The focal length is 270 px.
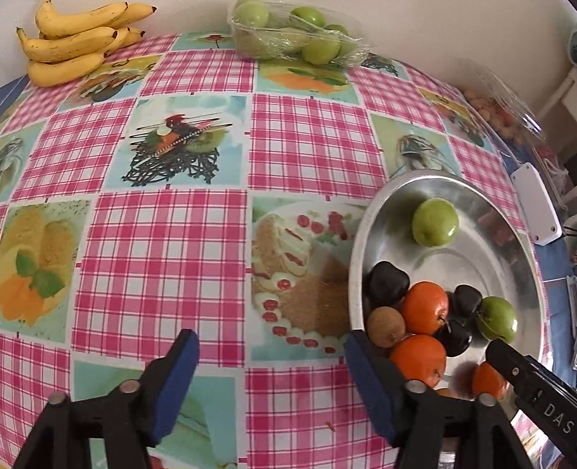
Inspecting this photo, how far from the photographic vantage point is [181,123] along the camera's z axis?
216 millimetres

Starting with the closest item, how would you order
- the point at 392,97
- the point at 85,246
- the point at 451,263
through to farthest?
1. the point at 85,246
2. the point at 451,263
3. the point at 392,97

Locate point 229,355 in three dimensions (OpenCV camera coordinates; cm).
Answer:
(-3.5, 7.1, 14.4)

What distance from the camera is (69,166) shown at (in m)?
0.18

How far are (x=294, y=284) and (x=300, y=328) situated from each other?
0.03 meters

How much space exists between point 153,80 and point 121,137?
0.10 m

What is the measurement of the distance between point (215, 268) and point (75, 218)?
12.6 cm

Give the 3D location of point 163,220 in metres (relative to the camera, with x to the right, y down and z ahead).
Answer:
(-0.088, -0.012, 0.174)

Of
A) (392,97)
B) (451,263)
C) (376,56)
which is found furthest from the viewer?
(376,56)

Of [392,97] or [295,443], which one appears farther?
[392,97]

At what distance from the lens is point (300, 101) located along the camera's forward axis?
0.25 metres

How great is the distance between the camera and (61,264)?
0.473 ft

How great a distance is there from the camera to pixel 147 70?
0.25 metres

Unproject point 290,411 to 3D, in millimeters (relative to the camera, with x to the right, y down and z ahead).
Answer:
(3, 105, 134)

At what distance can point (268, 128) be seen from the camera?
0.746 ft

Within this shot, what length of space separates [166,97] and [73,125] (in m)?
0.11

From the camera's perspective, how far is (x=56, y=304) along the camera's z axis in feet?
0.43

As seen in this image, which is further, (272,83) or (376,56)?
(376,56)

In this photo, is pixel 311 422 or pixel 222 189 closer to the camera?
pixel 311 422

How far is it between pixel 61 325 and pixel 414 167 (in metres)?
0.33

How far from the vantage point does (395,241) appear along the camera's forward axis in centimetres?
19.8

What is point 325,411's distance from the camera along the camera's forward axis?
13.8cm

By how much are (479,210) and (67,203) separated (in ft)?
1.23
